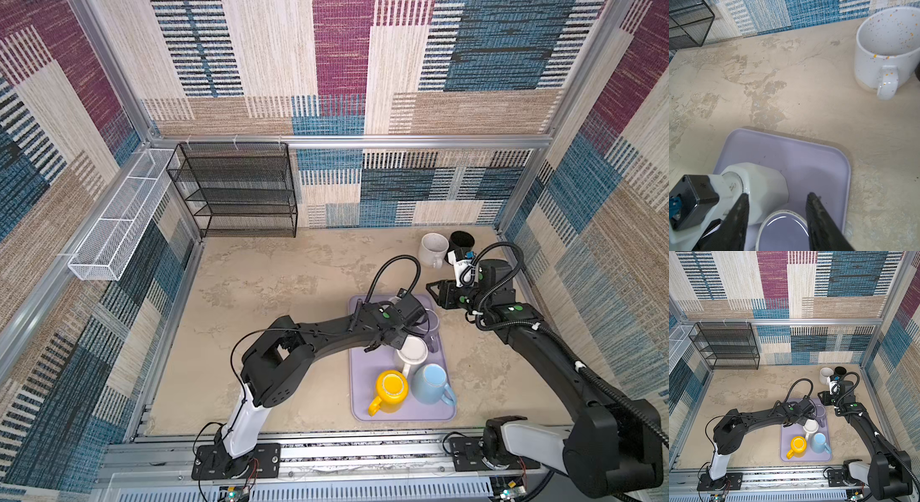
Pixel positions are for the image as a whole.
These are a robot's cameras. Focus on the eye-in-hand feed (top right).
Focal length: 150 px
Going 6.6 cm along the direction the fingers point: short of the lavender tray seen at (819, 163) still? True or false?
true
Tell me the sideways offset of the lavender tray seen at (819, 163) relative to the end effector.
Something like 7.7 cm to the right.
